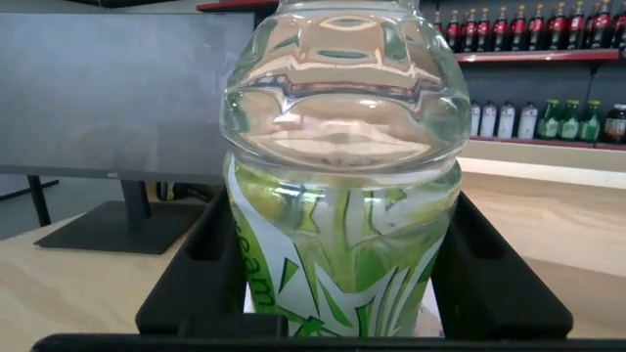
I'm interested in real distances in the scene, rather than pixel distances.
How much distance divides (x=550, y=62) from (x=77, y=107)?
77.89 inches

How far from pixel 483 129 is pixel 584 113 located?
47.8cm

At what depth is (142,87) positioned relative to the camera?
538mm

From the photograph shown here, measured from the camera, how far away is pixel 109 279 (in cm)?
47.8

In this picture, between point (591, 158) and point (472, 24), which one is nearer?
point (591, 158)

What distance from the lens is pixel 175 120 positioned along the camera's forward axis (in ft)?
1.742

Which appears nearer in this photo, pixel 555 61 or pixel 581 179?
pixel 581 179

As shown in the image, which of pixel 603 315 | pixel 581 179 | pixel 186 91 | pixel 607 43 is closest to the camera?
pixel 581 179

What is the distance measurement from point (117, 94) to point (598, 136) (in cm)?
201.4

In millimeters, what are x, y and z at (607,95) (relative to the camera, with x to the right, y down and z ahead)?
(1514, -410, 1619)

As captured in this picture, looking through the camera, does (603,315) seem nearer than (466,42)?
Yes

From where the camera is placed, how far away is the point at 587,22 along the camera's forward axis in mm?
1492

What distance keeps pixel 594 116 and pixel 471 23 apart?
76.4 centimetres

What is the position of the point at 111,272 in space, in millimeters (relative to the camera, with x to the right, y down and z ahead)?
(-315, 152, 496)

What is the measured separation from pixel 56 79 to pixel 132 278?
15.09 inches

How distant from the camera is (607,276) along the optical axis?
0.464 metres

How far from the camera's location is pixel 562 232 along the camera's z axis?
0.454 metres

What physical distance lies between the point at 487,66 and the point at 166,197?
1.823m

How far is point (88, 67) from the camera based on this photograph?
55.0cm

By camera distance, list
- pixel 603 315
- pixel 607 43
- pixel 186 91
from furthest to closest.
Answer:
pixel 607 43, pixel 186 91, pixel 603 315

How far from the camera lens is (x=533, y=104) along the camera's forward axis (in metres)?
1.674

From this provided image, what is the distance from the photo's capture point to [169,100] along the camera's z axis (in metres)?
0.531

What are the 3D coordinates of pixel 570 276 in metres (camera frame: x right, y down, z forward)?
(0.384, 0.150, 0.470)
